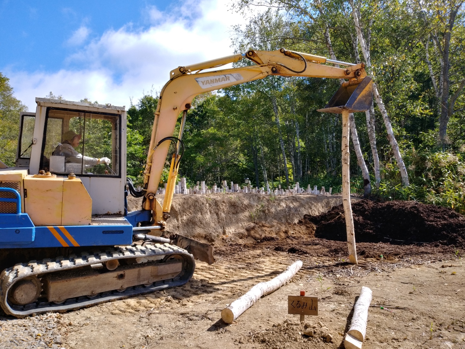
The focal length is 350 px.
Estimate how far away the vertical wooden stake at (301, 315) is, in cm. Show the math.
Edges: (302, 290), (302, 322)
True size ~ 32.3 cm
Size in the image = 322 - 290 = 32 px
Depth = focal length * true size / size in the image = 350 * 32.3 / 32 = 353.3 cm
